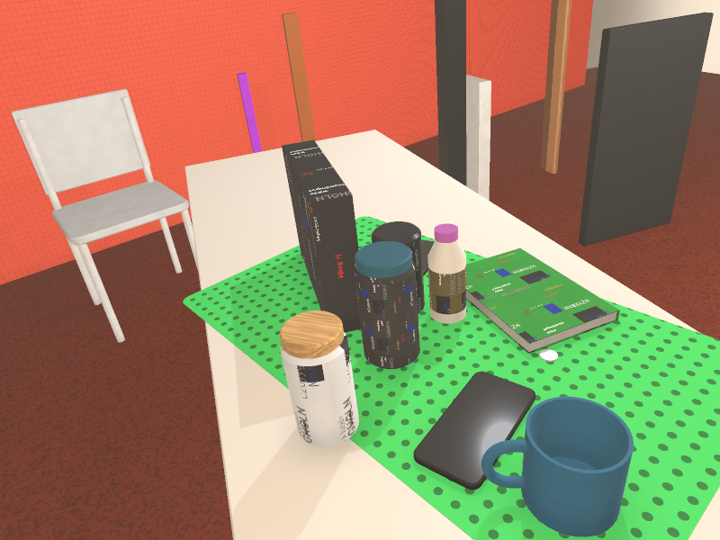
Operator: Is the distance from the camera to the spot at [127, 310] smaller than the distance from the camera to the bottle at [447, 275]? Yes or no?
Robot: no
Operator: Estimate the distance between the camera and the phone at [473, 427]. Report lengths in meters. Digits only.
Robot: 0.533
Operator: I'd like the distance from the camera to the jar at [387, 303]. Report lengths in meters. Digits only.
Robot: 0.582
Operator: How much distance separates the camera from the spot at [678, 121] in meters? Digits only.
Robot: 2.185
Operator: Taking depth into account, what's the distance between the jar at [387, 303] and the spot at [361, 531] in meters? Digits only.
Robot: 0.230
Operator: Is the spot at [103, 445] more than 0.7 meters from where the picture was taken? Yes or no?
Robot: yes
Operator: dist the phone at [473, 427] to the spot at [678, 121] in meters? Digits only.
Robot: 2.194
